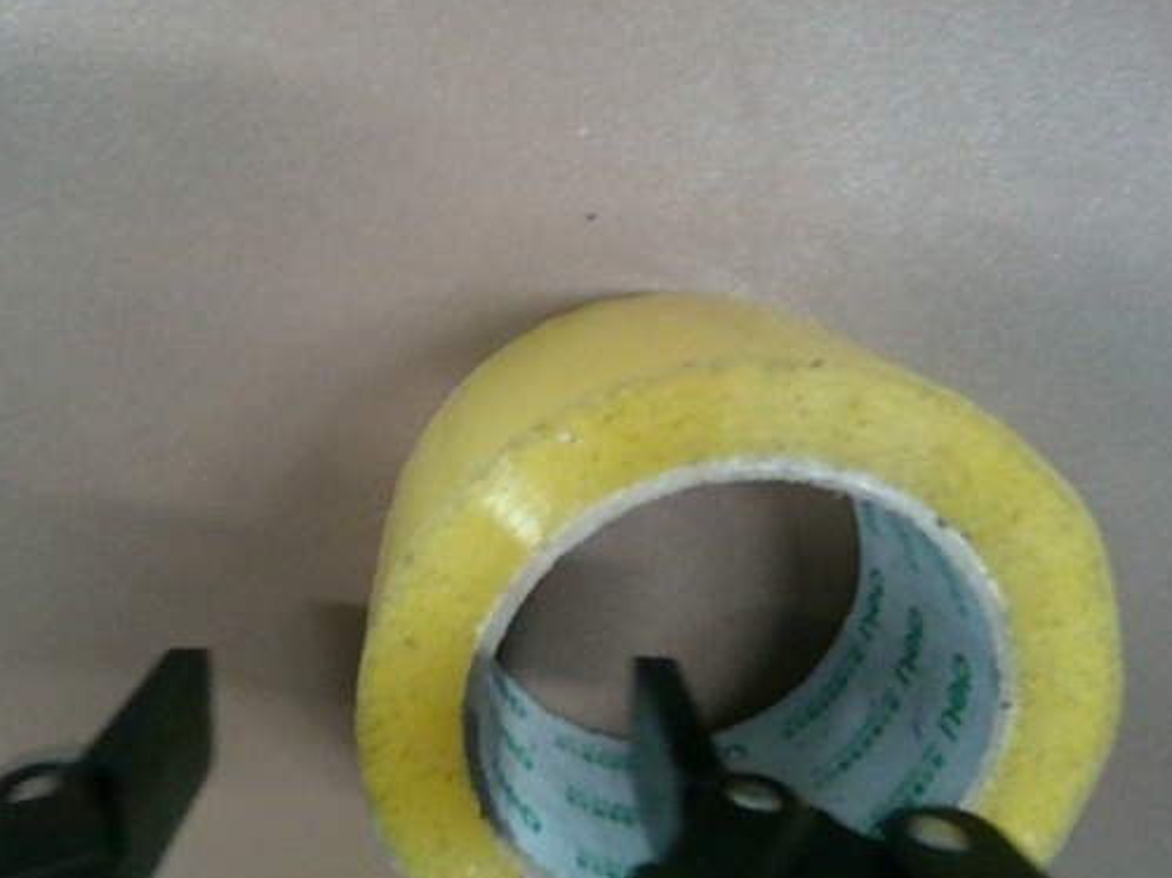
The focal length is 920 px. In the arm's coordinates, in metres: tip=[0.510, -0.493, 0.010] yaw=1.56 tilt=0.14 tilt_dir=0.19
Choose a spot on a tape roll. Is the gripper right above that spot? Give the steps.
Tape roll: pixel (966, 686)
Where the gripper would land: (420, 722)
Error right in the image ≈ 0.084 m
Error up in the image ≈ 0.020 m
Image right, in the arm's axes = (cos(yaw), sin(yaw)) = (cos(1.56), sin(1.56)) = (0.011, 1.000)
Image up, in the arm's axes = (-sin(yaw), cos(yaw)) = (-1.000, 0.011)
Move = error right × image right + error up × image up = 0.084 × (0.011, 1.000) + 0.020 × (-1.000, 0.011) = (-0.019, 0.084) m
Target = tip + move = (0.510, -0.493) + (-0.019, 0.084) = (0.491, -0.409) m
Distance to move = √((-0.019)² + 0.084²) = 0.086 m
Lined up (within 0.02 m)? 0.086 ≥ 0.02, so no
